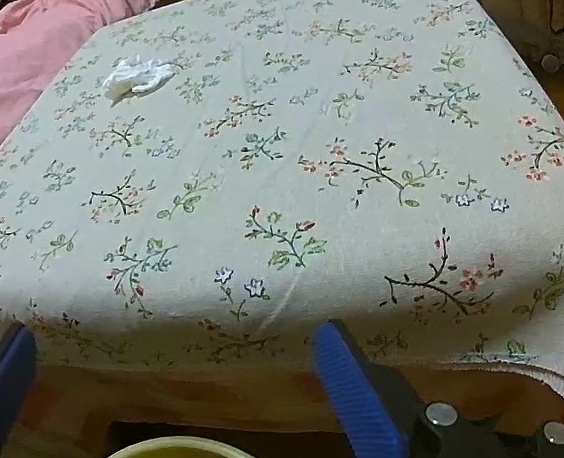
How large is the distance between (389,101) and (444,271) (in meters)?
0.133

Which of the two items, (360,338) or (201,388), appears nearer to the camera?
(360,338)

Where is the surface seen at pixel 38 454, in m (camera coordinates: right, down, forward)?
(-0.262, 0.265, 0.396)

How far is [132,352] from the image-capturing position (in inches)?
9.64

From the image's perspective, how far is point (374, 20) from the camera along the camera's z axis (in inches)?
14.40

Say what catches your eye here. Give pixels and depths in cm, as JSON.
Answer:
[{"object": "bedspread", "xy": [283, 166], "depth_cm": 25.8}]

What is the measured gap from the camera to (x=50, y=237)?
10.45 inches

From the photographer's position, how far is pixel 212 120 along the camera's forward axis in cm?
31.8

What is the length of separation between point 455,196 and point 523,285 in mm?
54

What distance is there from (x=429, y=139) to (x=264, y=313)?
13.4 centimetres

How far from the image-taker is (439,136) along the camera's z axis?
0.778 feet

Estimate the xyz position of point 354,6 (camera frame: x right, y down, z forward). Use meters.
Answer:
(0.083, -0.218, 0.397)

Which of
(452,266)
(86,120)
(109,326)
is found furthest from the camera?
(86,120)

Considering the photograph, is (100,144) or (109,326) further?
(100,144)

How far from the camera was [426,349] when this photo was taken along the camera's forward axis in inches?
8.48

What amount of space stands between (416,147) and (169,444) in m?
0.289

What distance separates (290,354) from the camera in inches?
8.79

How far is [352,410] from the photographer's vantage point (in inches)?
3.76
